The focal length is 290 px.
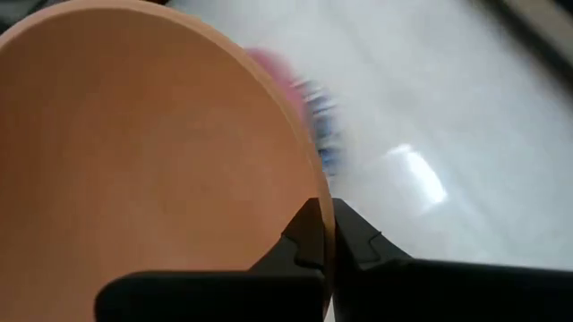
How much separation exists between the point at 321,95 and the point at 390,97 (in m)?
0.092

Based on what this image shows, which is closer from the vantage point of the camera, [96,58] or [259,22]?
[96,58]

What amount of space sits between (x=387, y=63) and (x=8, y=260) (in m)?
0.398

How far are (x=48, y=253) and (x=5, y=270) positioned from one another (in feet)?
0.054

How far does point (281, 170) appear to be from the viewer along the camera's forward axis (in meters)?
0.114

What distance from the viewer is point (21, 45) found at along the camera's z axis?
0.335 feet

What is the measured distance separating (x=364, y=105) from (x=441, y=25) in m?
0.140

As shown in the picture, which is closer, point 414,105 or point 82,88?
point 82,88

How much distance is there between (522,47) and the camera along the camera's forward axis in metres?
0.321

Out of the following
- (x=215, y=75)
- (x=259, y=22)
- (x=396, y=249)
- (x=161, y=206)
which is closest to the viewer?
(x=396, y=249)

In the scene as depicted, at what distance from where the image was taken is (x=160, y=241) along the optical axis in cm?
13.9

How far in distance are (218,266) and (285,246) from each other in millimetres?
79

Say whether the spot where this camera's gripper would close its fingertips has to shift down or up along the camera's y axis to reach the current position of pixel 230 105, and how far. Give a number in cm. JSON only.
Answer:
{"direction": "up", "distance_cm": 4.1}

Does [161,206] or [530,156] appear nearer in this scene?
[161,206]

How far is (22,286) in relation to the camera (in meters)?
0.131

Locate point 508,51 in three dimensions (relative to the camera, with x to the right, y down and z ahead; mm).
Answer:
(251, -127, 326)

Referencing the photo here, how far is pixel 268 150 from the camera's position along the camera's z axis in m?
0.115

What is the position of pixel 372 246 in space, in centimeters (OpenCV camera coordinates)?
(2.0, 2.0, 6.8)

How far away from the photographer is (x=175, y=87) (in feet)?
0.385

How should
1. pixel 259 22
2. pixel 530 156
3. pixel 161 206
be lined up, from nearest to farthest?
pixel 161 206
pixel 530 156
pixel 259 22

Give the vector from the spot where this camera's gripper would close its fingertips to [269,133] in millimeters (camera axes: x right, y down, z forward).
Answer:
(-17, -30, 2)

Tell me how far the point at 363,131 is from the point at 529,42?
0.669ft

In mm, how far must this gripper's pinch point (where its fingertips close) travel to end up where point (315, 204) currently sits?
13

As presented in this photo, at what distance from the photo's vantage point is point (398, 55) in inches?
14.78

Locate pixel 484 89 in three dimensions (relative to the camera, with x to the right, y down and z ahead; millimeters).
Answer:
(223, -83, 325)

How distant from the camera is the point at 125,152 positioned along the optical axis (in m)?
0.134

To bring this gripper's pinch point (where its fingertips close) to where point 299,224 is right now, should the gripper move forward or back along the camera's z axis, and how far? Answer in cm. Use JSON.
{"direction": "back", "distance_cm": 2.8}
